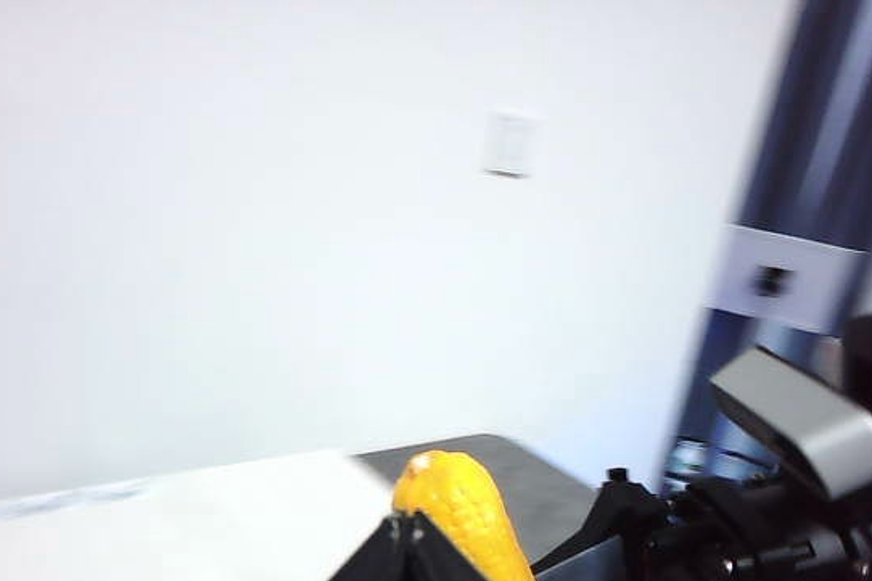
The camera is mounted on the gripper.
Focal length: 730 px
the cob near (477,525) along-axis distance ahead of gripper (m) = 0.03
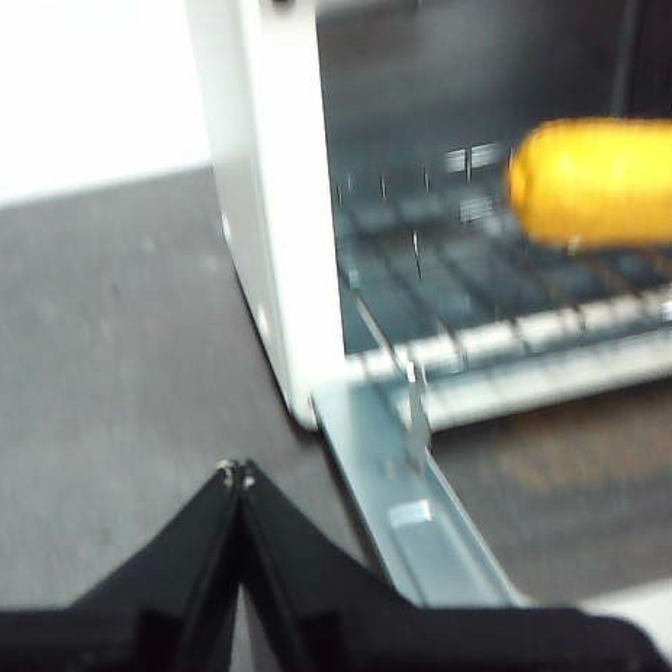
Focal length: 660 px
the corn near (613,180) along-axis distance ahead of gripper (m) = 0.15
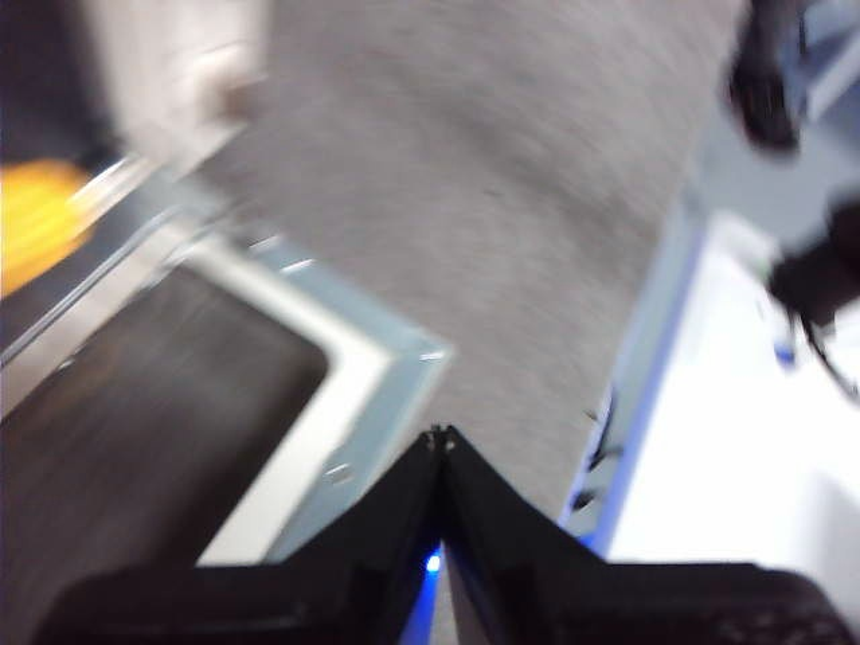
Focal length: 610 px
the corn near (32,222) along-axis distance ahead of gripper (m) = 0.09
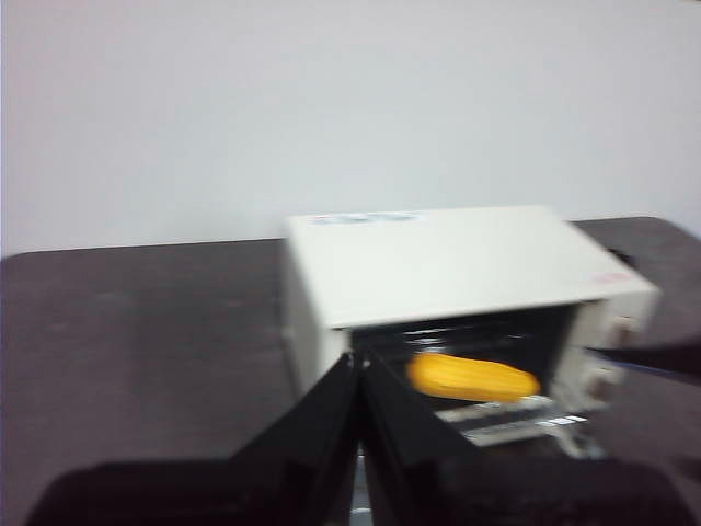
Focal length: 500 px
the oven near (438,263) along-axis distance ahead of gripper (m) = 0.38
